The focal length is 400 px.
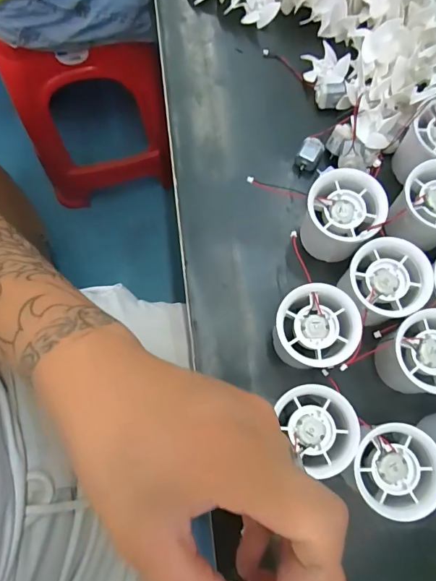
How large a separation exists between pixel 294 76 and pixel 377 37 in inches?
2.89

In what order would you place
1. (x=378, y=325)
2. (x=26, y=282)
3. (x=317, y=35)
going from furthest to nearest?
1. (x=317, y=35)
2. (x=378, y=325)
3. (x=26, y=282)

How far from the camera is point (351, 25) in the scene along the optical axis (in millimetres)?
360

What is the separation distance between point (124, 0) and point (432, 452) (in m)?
0.764

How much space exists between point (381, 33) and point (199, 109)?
0.160 metres

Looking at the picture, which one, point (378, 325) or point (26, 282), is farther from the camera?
point (378, 325)

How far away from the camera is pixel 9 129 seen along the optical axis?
137.6 centimetres

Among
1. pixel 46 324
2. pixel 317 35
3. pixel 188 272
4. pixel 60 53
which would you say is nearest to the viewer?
pixel 46 324

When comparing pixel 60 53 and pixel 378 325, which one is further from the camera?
pixel 60 53

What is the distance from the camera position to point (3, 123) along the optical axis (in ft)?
4.482

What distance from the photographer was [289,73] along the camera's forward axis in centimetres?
38.4

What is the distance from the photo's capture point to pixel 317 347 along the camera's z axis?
274mm

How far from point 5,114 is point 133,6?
87.1cm

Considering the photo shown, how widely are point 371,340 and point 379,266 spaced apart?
0.054 m

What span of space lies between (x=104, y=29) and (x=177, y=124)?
0.460 metres

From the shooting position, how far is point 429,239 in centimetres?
30.9

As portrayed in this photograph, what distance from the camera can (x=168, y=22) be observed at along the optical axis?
407 mm

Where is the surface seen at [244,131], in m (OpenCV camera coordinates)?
(0.024, -0.141, 0.369)

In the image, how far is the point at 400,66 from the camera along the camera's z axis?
13.04 inches

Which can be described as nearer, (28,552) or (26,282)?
(26,282)

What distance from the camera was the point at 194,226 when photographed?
349mm

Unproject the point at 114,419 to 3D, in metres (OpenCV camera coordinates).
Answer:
(-0.044, 0.055, 0.168)

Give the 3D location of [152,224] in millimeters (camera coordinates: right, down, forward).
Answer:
(-184, -184, 1159)
